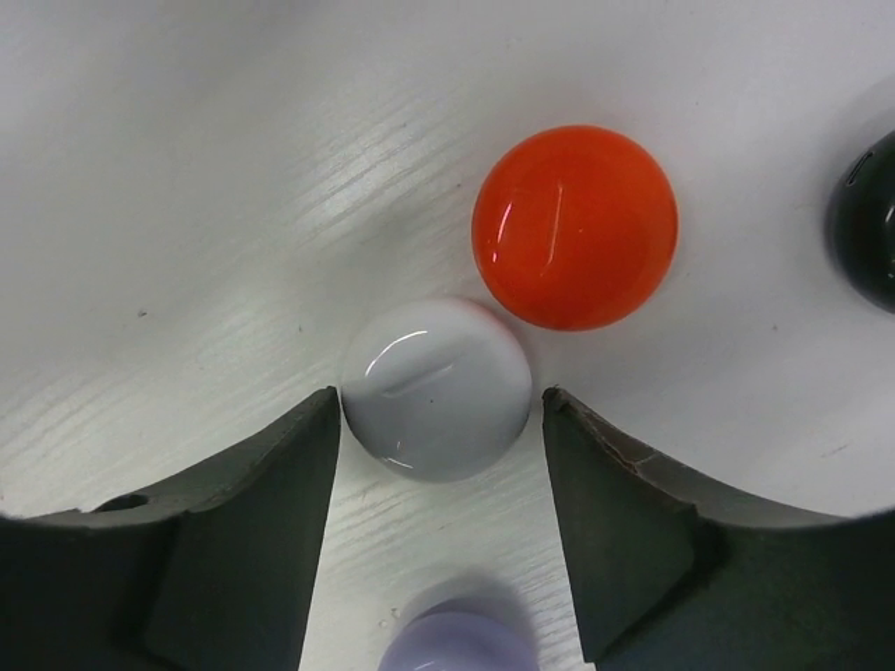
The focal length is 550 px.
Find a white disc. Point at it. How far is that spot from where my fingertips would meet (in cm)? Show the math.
Where the fingertips would meet: pixel (440, 399), depth ≈ 14.9 cm
White disc: pixel (437, 379), depth ≈ 13.7 cm
Forward = object depth - fingertip depth = 13.7 - 14.9 = -1.2 cm
Right of the fingertips ≈ -0.1 cm
Down from the fingertips ≈ -0.6 cm
Distance = √(forward² + right² + down²) = √((-1.2)² + (-0.1)² + (-0.6)²) = 1.3 cm
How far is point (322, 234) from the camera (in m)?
0.149
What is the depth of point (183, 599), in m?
0.061
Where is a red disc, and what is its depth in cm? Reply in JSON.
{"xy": [574, 228], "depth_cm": 12.5}
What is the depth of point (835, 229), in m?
0.133
